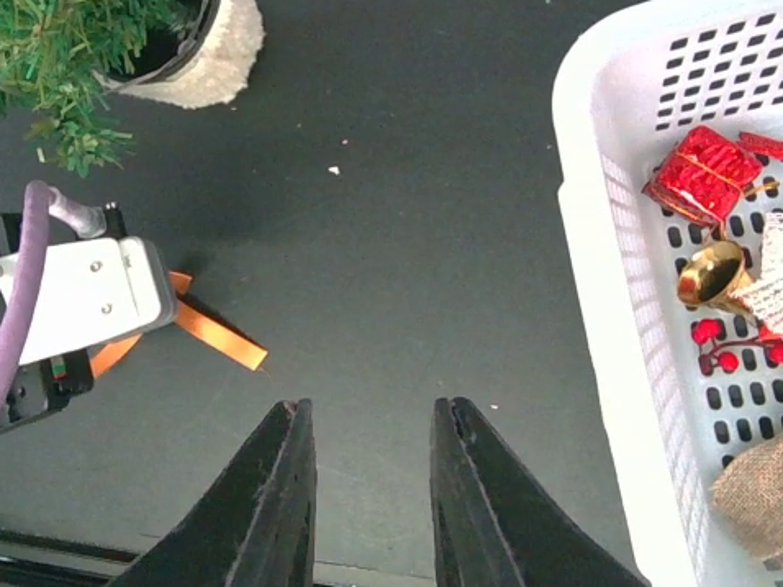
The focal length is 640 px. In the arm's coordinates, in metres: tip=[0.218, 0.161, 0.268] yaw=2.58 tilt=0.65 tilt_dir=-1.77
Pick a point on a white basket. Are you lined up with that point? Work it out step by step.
White basket: pixel (773, 51)
Going straight down, the gripper lands at: (497, 341)
Error right in the image ≈ 0.121 m
Error up in the image ≈ 0.122 m
Image right, in the arm's axes = (cos(yaw), sin(yaw)) = (cos(2.58), sin(2.58)) = (-0.846, 0.533)
Image up, in the arm's axes = (-sin(yaw), cos(yaw)) = (-0.533, -0.846)
Move = error right × image right + error up × image up = 0.121 × (-0.846, 0.533) + 0.122 × (-0.533, -0.846) = (-0.167, -0.039) m
New position = tip + move = (0.218, 0.161) + (-0.167, -0.039) = (0.051, 0.122) m
Distance to move = √((-0.167)² + (-0.039)²) = 0.171 m
Lined up (within 0.02 m)? 0.171 ≥ 0.02, so no
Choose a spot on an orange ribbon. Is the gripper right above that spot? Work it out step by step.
Orange ribbon: pixel (231, 343)
Going straight down, the gripper lands at: (497, 341)
Error right in the image ≈ -0.156 m
Error up in the image ≈ -0.004 m
Image right, in the arm's axes = (cos(yaw), sin(yaw)) = (cos(2.58), sin(2.58)) = (-0.846, 0.533)
Image up, in the arm's axes = (-sin(yaw), cos(yaw)) = (-0.533, -0.846)
Move = error right × image right + error up × image up = -0.156 × (-0.846, 0.533) + (-0.004) × (-0.533, -0.846) = (0.134, -0.080) m
New position = tip + move = (0.218, 0.161) + (0.134, -0.080) = (0.352, 0.081) m
Distance to move = √(0.134² + (-0.080)²) = 0.156 m
Lined up (within 0.02 m)? 0.156 ≥ 0.02, so no
